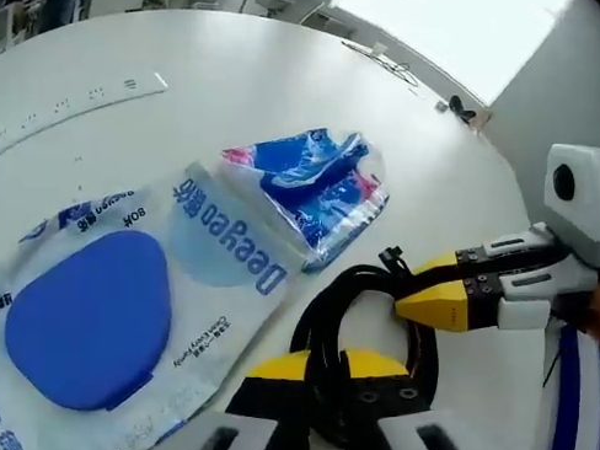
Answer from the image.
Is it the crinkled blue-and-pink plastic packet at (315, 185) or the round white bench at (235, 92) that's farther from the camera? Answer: round white bench
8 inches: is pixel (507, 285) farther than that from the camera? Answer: No.
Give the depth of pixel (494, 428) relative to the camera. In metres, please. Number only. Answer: 0.122
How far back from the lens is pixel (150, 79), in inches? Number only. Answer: 9.1
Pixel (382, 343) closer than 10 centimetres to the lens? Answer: No.
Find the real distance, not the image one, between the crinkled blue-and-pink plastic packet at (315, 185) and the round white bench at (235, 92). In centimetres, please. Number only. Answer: 18.0
